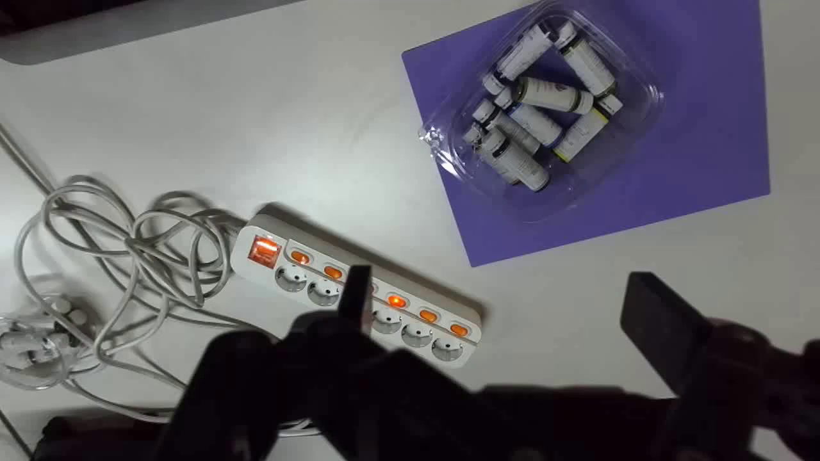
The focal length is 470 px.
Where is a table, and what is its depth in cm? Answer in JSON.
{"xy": [359, 186], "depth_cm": 54.6}
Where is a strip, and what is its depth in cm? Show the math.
Position in the image: (410, 292)
Opposite edges: (241, 230), (479, 345)
Apparent span = √((479 − 241)² + (345 − 230)²) = 264 px
Physical span ≈ 31.5 cm
Distance from the camera = focal length × physical span / apparent span = 470 × 31.5 / 264 = 56.1 cm
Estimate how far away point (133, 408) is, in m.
0.734
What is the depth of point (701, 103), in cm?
47.4
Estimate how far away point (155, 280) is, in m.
0.603
